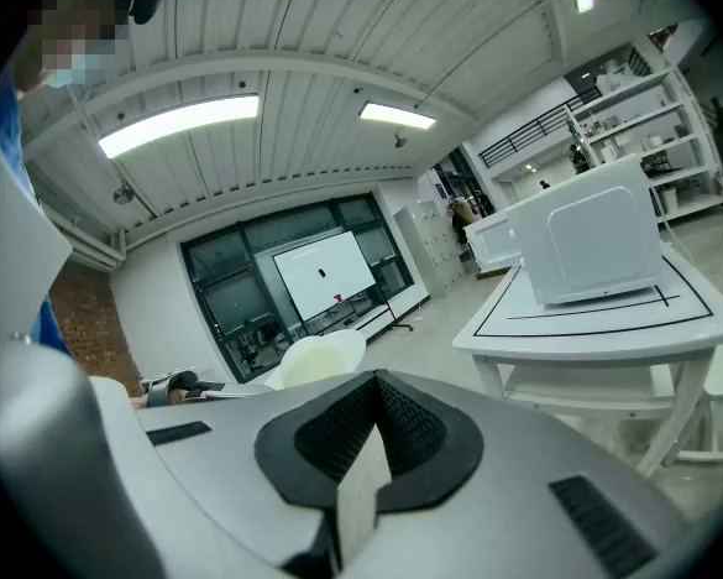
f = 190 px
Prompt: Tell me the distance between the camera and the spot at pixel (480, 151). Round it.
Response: 3.6 m

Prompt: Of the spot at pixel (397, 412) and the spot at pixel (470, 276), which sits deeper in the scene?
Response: The spot at pixel (470, 276)

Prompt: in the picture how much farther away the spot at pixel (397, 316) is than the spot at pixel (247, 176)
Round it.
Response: 1.1 m

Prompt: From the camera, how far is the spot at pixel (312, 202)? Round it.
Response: 3.2 m

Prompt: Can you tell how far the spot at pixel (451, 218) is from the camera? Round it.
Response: 3.9 m

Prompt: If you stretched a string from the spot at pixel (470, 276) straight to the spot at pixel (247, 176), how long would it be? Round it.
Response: 4.2 m

